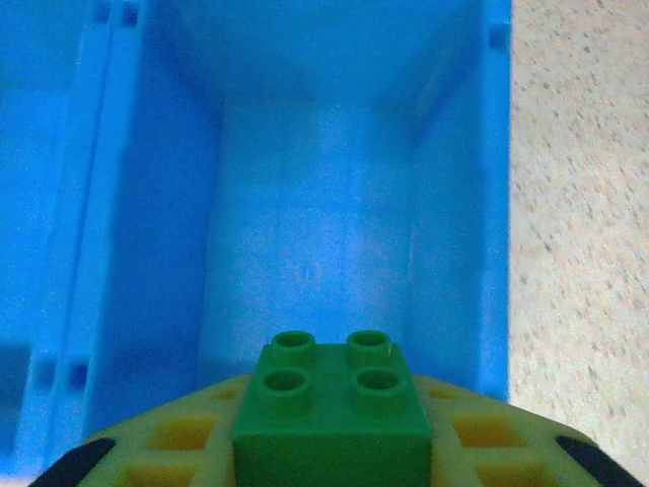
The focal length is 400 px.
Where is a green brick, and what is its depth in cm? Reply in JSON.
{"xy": [332, 416], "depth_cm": 6.3}
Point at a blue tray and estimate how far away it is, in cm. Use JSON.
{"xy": [233, 172], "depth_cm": 25.3}
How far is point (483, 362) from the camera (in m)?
0.132
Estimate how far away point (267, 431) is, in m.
0.062
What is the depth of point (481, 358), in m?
0.132
